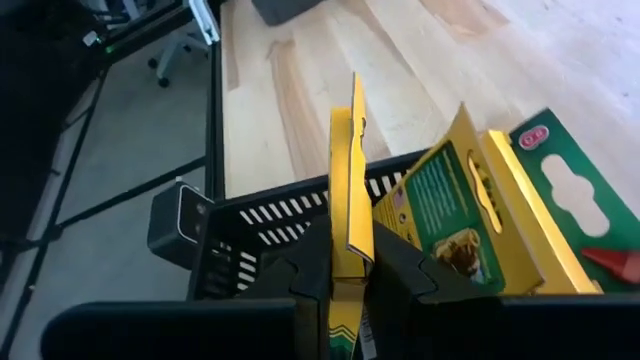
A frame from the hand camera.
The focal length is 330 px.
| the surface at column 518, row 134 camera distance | 5.1 in |
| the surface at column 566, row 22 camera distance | 9.7 in |
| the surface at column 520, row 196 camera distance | 4.5 in |
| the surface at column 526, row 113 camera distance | 8.6 in |
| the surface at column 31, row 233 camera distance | 73.3 in |
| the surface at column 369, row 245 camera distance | 3.4 in |
